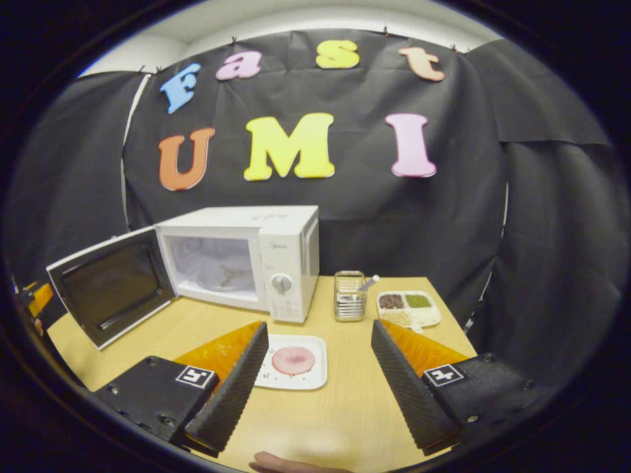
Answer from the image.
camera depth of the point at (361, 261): 77 cm.
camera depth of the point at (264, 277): 43 cm.
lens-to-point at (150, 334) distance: 34 cm.
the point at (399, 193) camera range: 68 cm.
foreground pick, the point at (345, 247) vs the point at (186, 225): The point at (186, 225).
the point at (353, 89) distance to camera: 60 cm.
